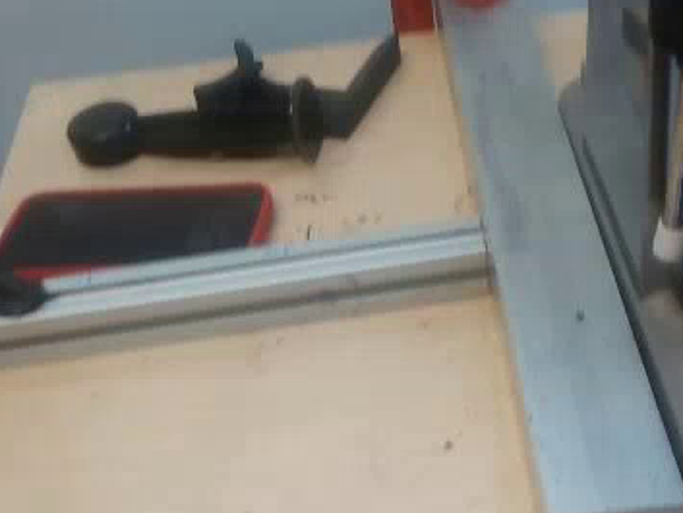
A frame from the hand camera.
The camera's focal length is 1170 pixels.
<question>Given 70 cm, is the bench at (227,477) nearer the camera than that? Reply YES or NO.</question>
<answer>YES.</answer>
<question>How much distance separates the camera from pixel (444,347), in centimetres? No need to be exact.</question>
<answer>Around 56 cm.</answer>
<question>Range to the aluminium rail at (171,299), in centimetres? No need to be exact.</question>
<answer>Its depth is about 58 cm.</answer>
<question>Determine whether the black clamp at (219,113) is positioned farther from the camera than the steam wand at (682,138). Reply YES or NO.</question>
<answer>YES.</answer>
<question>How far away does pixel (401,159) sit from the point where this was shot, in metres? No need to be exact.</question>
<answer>Close to 0.69 m.</answer>
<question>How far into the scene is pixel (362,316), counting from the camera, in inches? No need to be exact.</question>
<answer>Pixel (362,316) sits about 23 in away.</answer>
